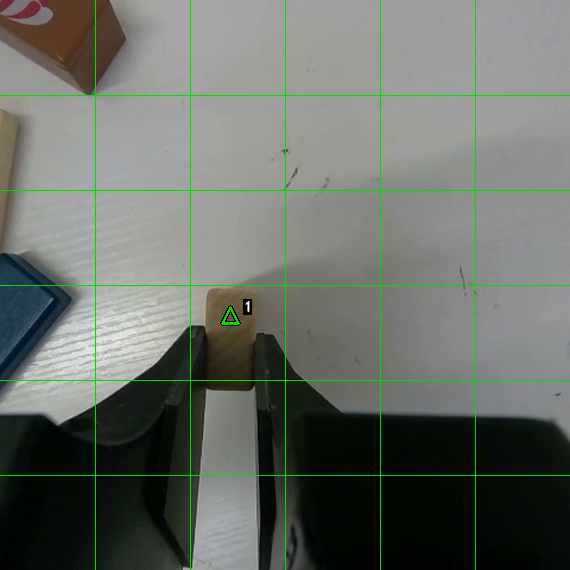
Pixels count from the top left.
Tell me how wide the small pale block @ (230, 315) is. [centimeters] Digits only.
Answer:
1.4
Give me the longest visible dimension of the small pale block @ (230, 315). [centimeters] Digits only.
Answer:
3.0
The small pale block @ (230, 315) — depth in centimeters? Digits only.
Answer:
13.7
